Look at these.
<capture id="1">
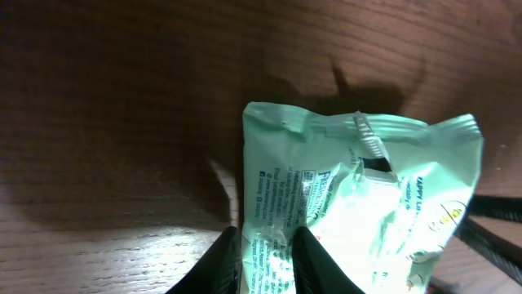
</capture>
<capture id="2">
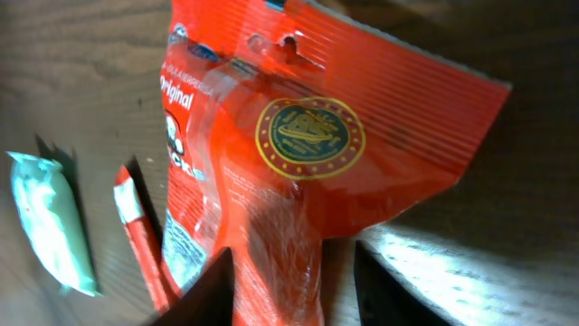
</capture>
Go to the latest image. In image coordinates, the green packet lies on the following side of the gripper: left.
